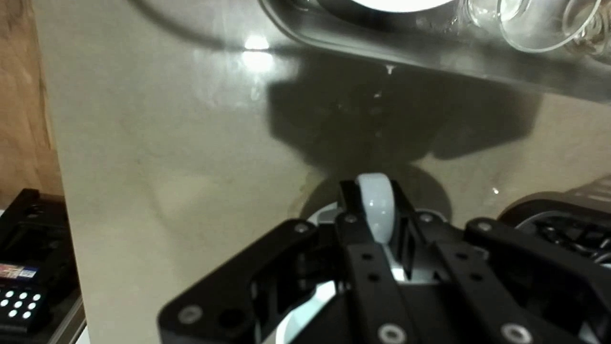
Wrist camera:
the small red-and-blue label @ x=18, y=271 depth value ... 104.5 centimeters
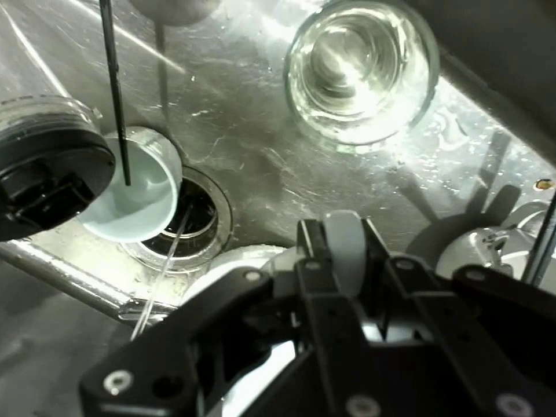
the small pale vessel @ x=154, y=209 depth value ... 35.5 centimeters
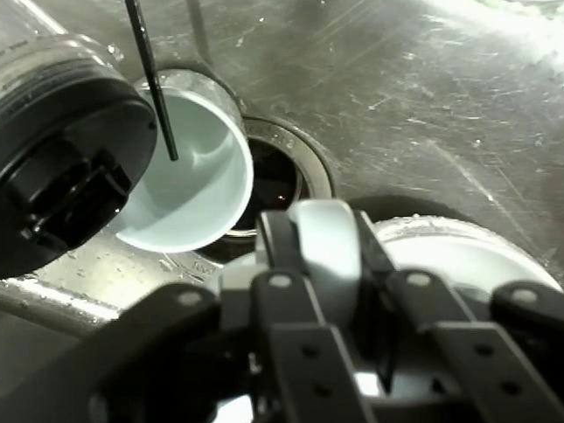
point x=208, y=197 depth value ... 34.1 centimeters
